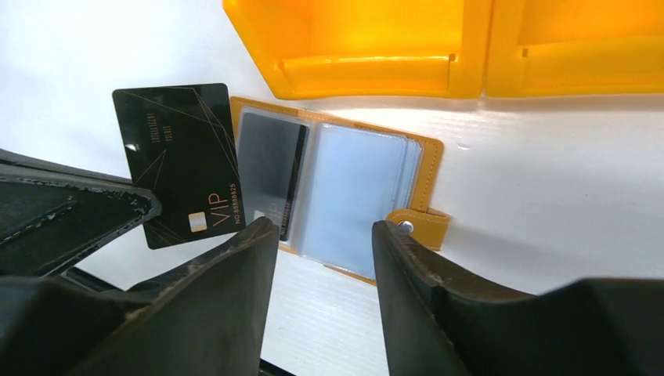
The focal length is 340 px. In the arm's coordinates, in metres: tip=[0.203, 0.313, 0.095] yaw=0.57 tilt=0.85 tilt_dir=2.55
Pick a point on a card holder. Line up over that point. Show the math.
Card holder: pixel (365, 166)
Going straight down, the gripper lands at: (374, 203)
Offset right in the image ≈ -0.007 m
Offset up in the image ≈ 0.024 m
Image right, in the arm's axes = (cos(yaw), sin(yaw)) = (cos(0.57), sin(0.57)) = (0.842, 0.540)
Image up, in the arm's axes = (-sin(yaw), cos(yaw)) = (-0.540, 0.842)
Move = offset right × image right + offset up × image up = -0.007 × (0.842, 0.540) + 0.024 × (-0.540, 0.842) = (-0.019, 0.016) m
Goal = tip + move = (0.203, 0.313) + (-0.019, 0.016) = (0.184, 0.329) m
Distance to move = √((-0.019)² + 0.016²) = 0.025 m
Already lined up (within 0.02 m)? 0.025 ≥ 0.02, so no
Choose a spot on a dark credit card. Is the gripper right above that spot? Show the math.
Dark credit card: pixel (174, 117)
Going straight down, the gripper lands at: (374, 203)
Offset right in the image ≈ -0.082 m
Offset up in the image ≈ 0.049 m
Image right, in the arm's axes = (cos(yaw), sin(yaw)) = (cos(0.57), sin(0.57)) = (0.842, 0.540)
Image up, in the arm's axes = (-sin(yaw), cos(yaw)) = (-0.540, 0.842)
Move = offset right × image right + offset up × image up = -0.082 × (0.842, 0.540) + 0.049 × (-0.540, 0.842) = (-0.096, -0.003) m
Goal = tip + move = (0.203, 0.313) + (-0.096, -0.003) = (0.107, 0.310) m
Distance to move = √((-0.096)² + (-0.003)²) = 0.096 m
Lined up (within 0.02 m)? 0.096 ≥ 0.02, so no
